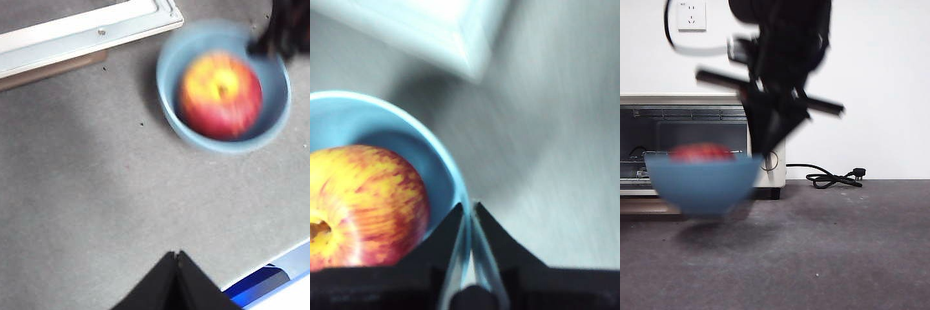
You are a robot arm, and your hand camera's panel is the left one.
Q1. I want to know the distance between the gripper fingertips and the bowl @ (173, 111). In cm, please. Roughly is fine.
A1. Approximately 28 centimetres.

